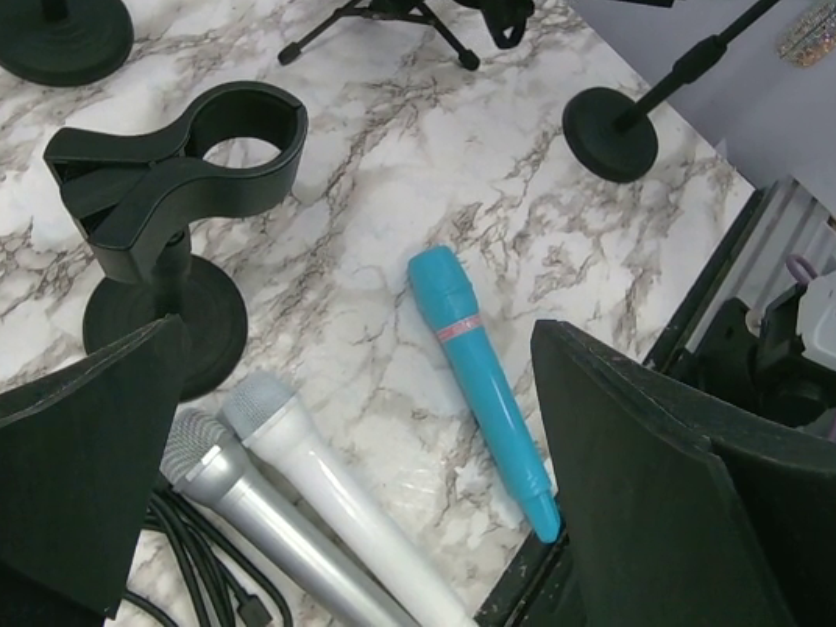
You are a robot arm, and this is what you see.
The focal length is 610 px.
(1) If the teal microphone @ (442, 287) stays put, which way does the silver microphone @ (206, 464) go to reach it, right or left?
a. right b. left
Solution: a.
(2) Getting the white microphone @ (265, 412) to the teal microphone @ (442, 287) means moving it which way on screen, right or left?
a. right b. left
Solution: a.
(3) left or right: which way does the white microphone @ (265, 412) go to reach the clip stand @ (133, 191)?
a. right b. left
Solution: b.
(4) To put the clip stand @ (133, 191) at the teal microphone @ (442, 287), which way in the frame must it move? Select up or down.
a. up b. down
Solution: b.
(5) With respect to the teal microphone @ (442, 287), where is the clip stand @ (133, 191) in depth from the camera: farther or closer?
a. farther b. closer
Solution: b.
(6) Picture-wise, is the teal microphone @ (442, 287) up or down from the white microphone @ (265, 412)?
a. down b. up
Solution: b.
